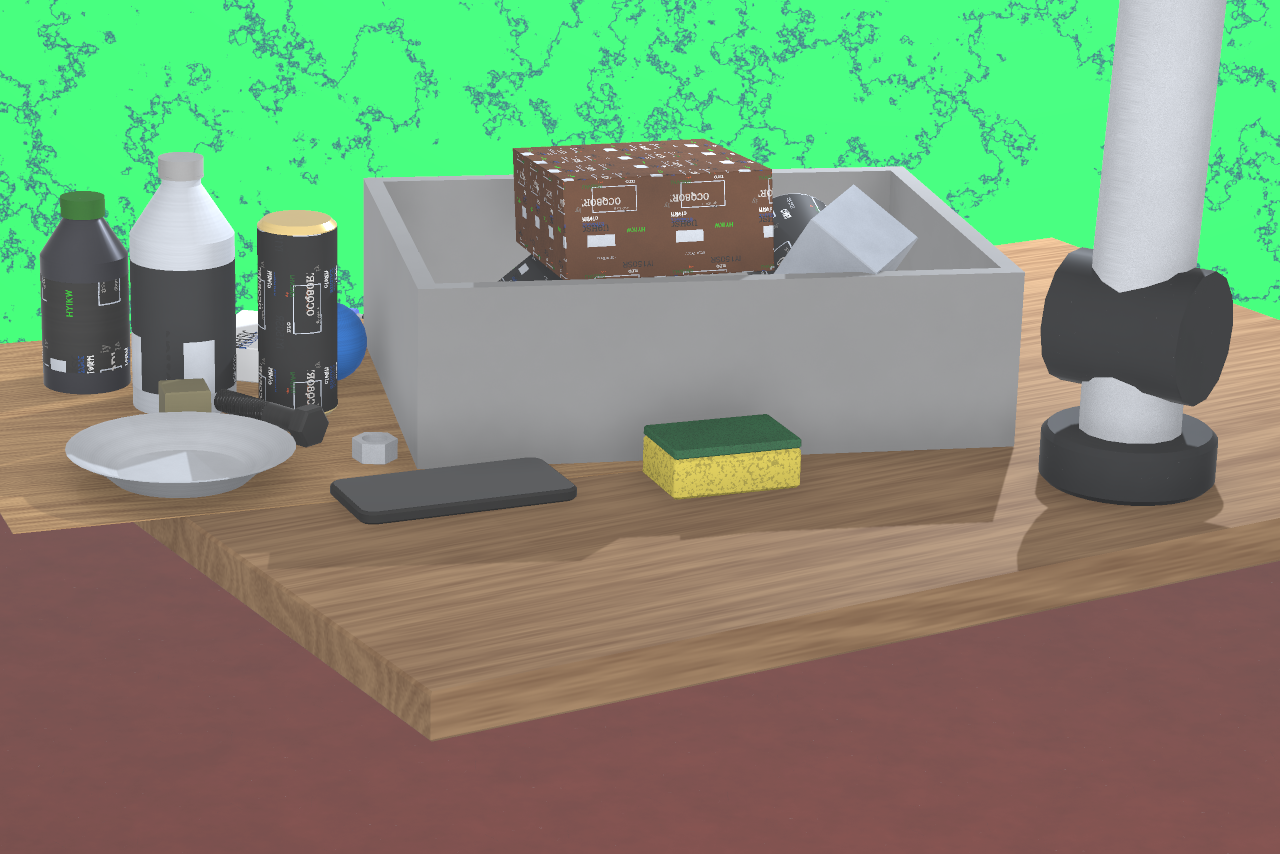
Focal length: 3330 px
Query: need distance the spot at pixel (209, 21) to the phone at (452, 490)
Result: 2.57 metres
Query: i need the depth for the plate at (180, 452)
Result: 2.15 metres
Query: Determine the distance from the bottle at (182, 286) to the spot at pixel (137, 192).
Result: 2.45 metres
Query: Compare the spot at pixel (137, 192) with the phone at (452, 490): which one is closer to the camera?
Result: the phone at (452, 490)
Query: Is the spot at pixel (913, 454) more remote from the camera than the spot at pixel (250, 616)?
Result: no
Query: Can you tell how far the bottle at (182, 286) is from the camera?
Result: 2.20 metres
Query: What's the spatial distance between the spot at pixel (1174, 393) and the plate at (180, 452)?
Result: 0.64 metres
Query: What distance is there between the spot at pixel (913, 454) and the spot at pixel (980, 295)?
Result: 0.11 metres
